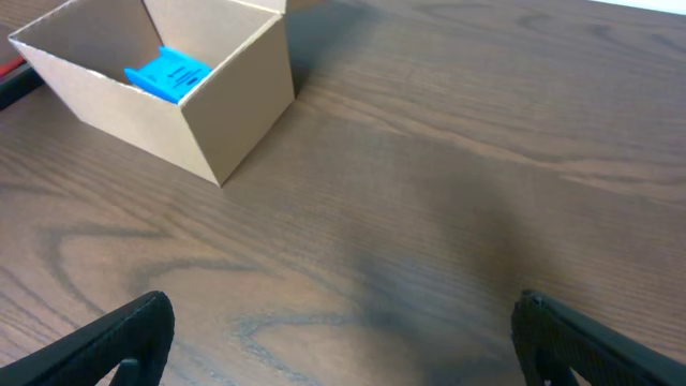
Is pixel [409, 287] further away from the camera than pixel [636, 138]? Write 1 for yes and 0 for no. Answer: 0
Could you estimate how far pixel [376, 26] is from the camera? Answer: 46.5cm
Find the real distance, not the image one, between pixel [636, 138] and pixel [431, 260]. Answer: 26.0cm
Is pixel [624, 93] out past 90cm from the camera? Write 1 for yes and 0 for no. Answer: 0
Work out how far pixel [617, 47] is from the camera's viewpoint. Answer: 43.2cm
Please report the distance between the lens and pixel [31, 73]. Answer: 39.7cm
